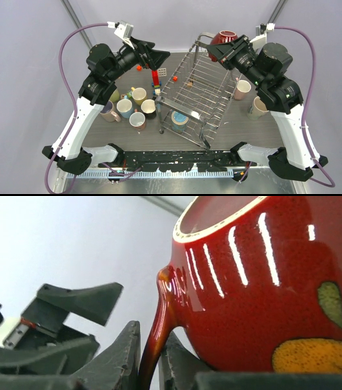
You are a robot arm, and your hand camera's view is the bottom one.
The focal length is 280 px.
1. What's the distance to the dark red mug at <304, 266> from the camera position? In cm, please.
6.8 cm.
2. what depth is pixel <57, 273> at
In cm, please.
79.9 cm.
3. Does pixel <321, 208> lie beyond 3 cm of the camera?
Yes.
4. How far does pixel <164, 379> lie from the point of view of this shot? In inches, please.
3.1 in.
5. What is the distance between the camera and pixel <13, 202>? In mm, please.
747 mm.
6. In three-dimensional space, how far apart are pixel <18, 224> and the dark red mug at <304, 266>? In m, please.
0.843 m.
